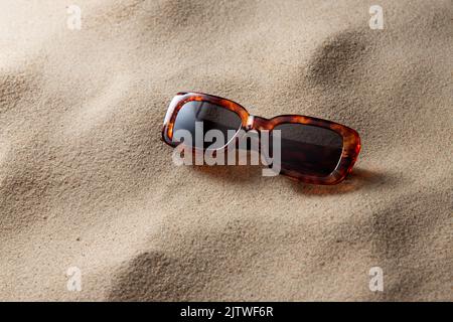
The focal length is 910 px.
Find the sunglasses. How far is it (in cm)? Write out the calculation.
Pixel: (297, 135)
Edges: (168, 107), (355, 159)
Size in pixels = sqrt((355 - 168)^2 + (159 - 107)^2) = 194 px
Real size: about 13.8 cm
Depth = focal length * real size / size in pixels = 910 * 13.8 / 194 = 64.7 cm
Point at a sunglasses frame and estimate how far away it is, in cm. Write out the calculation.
Pixel: (269, 126)
Edges: (170, 104), (355, 156)
Size in pixels = sqrt((355 - 170)^2 + (156 - 104)^2) = 192 px
Real size: about 13.5 cm
Depth = focal length * real size / size in pixels = 910 * 13.5 / 192 = 64.0 cm
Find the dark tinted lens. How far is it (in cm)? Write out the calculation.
Pixel: (309, 149)
Edges: (274, 129), (339, 158)
Size in pixels = sqrt((339 - 274)^2 + (158 - 129)^2) = 71 px
Real size: about 5.1 cm
Depth = focal length * real size / size in pixels = 910 * 5.1 / 71 = 65.4 cm
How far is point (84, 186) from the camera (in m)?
0.636
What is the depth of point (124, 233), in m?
0.609
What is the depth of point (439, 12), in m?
0.727
